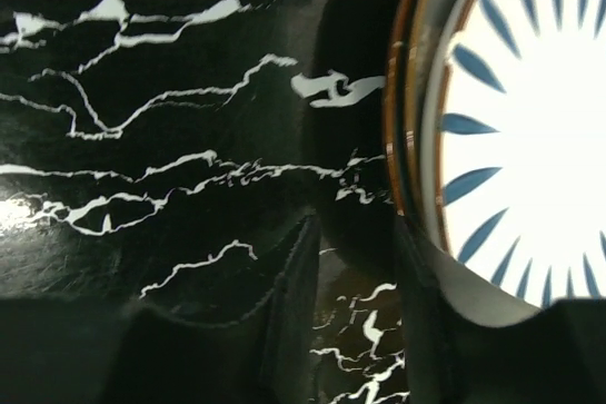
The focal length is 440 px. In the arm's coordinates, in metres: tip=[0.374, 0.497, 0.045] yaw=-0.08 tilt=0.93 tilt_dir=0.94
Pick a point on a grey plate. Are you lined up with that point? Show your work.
Grey plate: pixel (415, 117)
Where the gripper would land if lowered vertically: (315, 209)
Error right in the picture ≈ 0.018 m
Error up in the picture ≈ 0.036 m
Picture right, in the arm's axes = (cos(yaw), sin(yaw)) = (cos(-0.08), sin(-0.08)) = (0.997, -0.080)
Picture up, in the arm's axes = (-sin(yaw), cos(yaw)) = (0.080, 0.997)
Move = error right × picture right + error up × picture up = 0.018 × (0.997, -0.080) + 0.036 × (0.080, 0.997) = (0.021, 0.034) m
New position = tip + move = (0.374, 0.497) + (0.021, 0.034) = (0.395, 0.531) m
Distance to move = √(0.021² + 0.034²) = 0.040 m
Lined up (within 0.02 m)? 0.040 ≥ 0.02, so no
